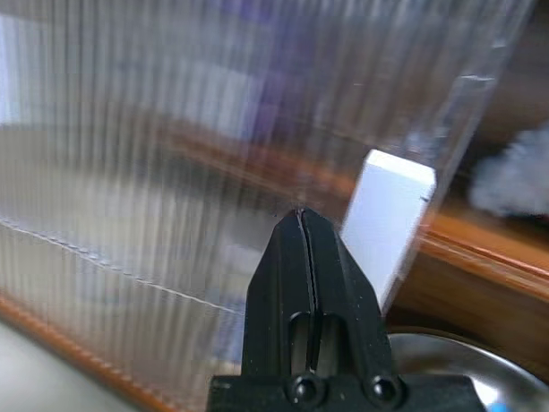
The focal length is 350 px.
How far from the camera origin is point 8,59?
19.0cm

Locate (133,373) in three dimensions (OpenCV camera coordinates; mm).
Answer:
(-95, 113, 237)

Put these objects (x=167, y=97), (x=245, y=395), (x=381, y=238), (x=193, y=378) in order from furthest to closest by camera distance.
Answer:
1. (x=193, y=378)
2. (x=167, y=97)
3. (x=381, y=238)
4. (x=245, y=395)

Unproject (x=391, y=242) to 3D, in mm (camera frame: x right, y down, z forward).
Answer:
(32, 10, 97)

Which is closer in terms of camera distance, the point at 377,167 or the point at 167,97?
the point at 377,167

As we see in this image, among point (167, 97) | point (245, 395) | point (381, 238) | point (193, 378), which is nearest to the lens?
point (245, 395)

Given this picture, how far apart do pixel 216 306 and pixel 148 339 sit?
0.075 meters

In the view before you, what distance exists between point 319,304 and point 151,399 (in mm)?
215

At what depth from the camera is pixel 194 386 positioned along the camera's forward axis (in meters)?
0.218

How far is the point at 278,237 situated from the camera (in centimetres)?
9.2

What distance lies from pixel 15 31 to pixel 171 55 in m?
0.090

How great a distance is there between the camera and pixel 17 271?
248mm

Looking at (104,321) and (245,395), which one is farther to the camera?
(104,321)

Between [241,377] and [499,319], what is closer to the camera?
[241,377]

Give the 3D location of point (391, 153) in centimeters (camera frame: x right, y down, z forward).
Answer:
(3.8, -1.7, 11.4)

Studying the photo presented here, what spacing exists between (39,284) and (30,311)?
0.034 metres

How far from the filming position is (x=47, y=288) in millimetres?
242

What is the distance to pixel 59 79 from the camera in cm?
17.5

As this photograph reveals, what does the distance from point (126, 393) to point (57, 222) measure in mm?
124

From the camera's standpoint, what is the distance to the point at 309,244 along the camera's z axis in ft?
0.288

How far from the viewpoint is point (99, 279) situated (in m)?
0.202

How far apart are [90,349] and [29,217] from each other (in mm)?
101

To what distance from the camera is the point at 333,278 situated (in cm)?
7.7
